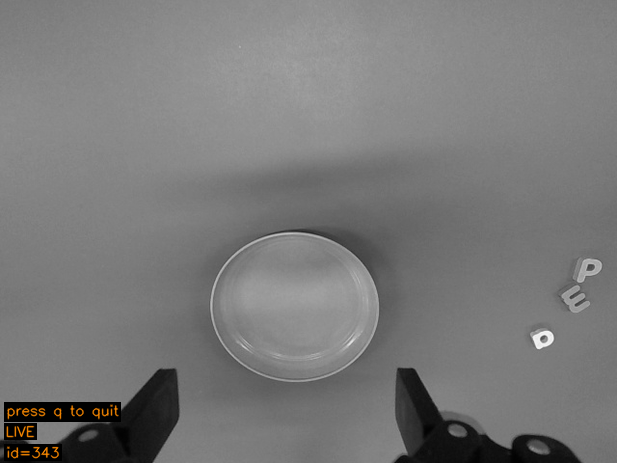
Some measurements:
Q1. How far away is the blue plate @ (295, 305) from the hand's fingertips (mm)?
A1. 294mm

